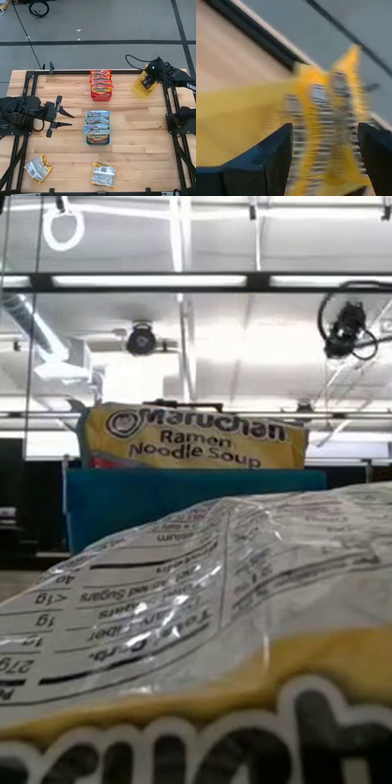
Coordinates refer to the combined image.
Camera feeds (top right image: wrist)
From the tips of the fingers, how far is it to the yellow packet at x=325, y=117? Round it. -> 0.05m
